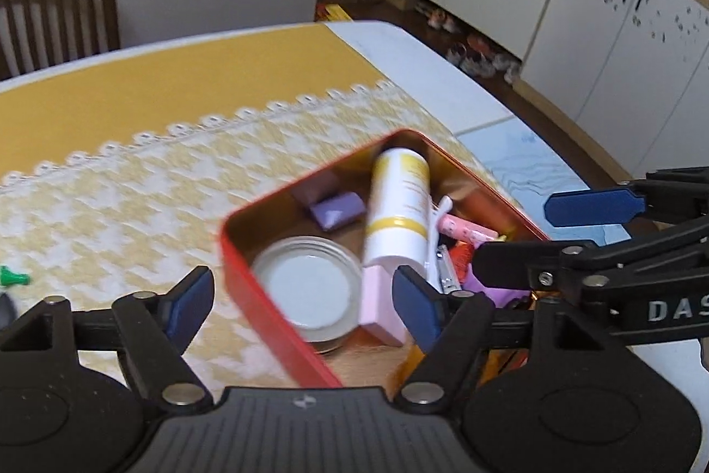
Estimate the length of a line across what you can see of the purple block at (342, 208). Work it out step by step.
Physical size ≈ 4.1 cm
Edge pixels: (315, 220), (363, 200)
Size in pixels = √((363 − 315)² + (220 − 200)²) = 52 px
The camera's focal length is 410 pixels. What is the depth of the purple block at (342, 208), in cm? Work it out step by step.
Distance = focal length × physical size / size in pixels = 410 × 4.1 / 52 = 32.3 cm
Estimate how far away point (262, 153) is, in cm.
37.3
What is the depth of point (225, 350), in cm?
24.3
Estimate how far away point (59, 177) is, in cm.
32.6
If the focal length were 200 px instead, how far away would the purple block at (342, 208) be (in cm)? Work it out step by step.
Distance = focal length × physical size / size in pixels = 200 × 4.1 / 52 = 15.8 cm
